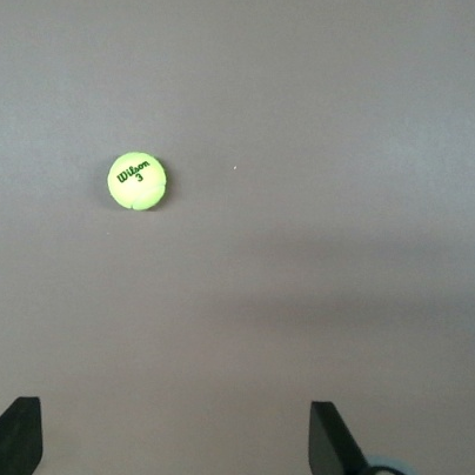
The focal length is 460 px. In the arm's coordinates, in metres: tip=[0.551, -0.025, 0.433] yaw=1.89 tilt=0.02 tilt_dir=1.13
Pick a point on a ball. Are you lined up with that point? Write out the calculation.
Ball: pixel (136, 179)
Going straight down, the gripper lands at: (191, 266)
Gap right in the image ~ -0.060 m
Gap up in the image ~ 0.112 m
Image right, in the arm's axes = (cos(yaw), sin(yaw)) = (cos(1.89), sin(1.89)) = (-0.314, 0.949)
Image up, in the arm's axes = (-sin(yaw), cos(yaw)) = (-0.949, -0.314)
Move = gap right * image right + gap up * image up = -0.060 * (-0.314, 0.949) + 0.112 * (-0.949, -0.314) = (-0.087, -0.092) m
New position = tip + move = (0.551, -0.025) + (-0.087, -0.092) = (0.464, -0.117) m
Length of the move = sqrt((-0.087)**2 + (-0.092)**2) = 0.127 m
Lined up (within 0.02 m)? 0.127 >= 0.02, so no
